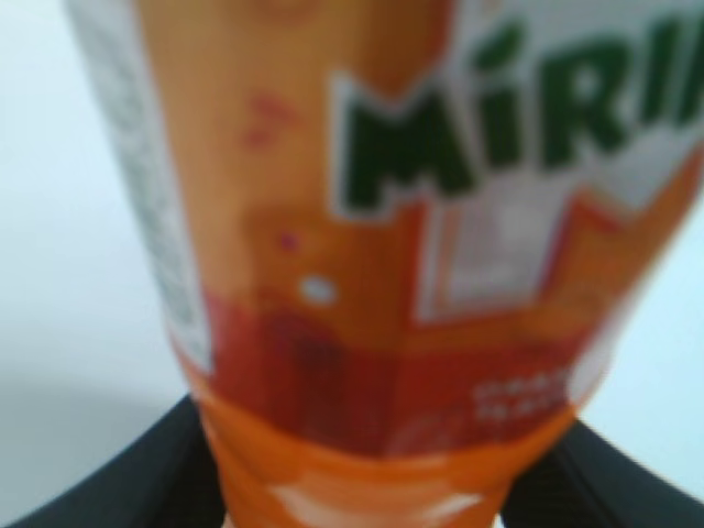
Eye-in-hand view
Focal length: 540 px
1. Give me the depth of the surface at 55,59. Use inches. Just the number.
12.7
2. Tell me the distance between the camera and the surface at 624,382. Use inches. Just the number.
6.8
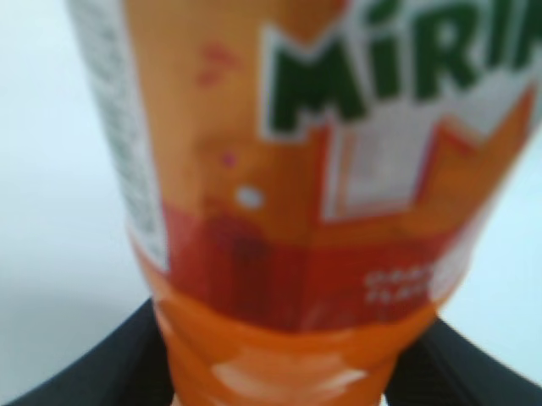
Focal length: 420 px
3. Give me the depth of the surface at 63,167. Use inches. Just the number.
8.8
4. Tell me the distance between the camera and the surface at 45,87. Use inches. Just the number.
11.1
